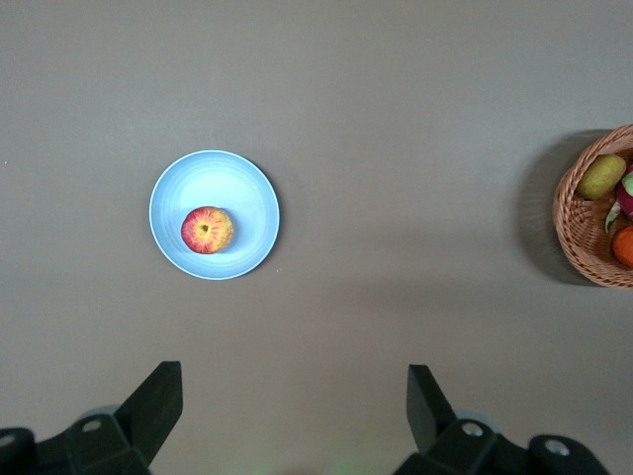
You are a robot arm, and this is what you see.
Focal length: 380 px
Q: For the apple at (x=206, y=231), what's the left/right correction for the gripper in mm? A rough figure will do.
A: 153 to the left
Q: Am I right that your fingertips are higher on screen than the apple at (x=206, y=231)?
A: no
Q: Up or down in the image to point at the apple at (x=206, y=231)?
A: up
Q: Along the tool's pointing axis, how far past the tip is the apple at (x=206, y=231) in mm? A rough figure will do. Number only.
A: 392
